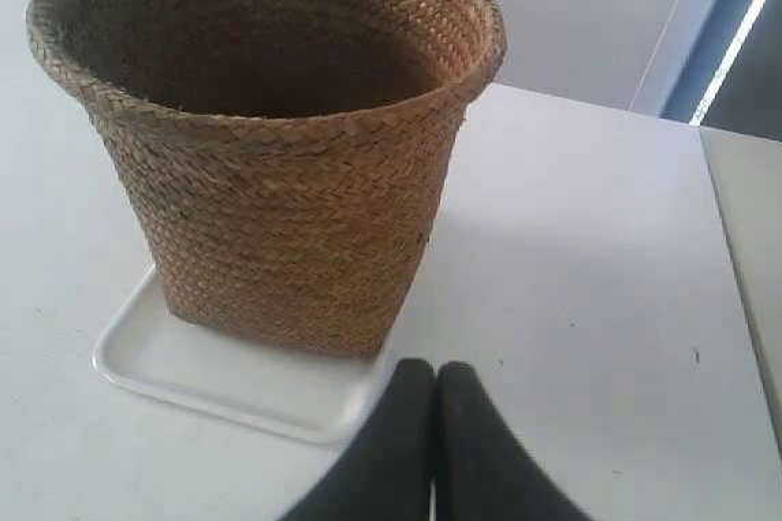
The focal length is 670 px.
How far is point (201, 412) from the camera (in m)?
0.47
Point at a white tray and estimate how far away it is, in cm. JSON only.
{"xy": [290, 393], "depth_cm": 48.4}
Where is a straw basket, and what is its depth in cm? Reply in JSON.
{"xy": [275, 85], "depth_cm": 55.1}
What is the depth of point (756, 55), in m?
1.05
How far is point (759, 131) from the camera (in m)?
1.14
